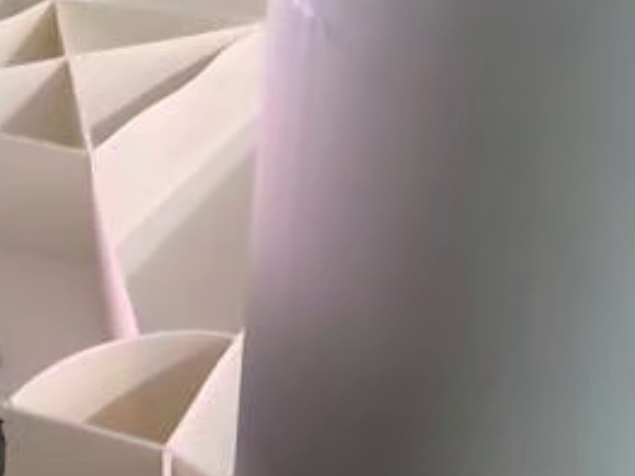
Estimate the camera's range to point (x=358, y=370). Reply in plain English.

About 6.5cm.

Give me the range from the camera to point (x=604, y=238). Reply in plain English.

Around 5.8cm.

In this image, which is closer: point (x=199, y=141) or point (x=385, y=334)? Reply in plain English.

That would be point (x=385, y=334).

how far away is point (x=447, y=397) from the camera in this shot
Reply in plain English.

The depth is 6.2cm.

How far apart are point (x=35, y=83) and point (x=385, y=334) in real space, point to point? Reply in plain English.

About 29.9cm.

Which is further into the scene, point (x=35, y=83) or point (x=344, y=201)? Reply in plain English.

Probably point (x=35, y=83).

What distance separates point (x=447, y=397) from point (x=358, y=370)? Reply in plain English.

Just about 0.6cm.

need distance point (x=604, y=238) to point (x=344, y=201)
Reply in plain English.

Best guess: 1.5cm.

